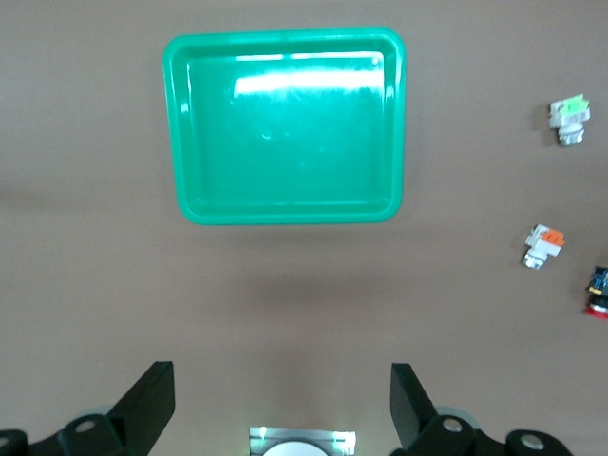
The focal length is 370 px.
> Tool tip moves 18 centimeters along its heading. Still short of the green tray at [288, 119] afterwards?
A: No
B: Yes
B
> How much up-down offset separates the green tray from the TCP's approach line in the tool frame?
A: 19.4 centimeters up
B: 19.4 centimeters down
A
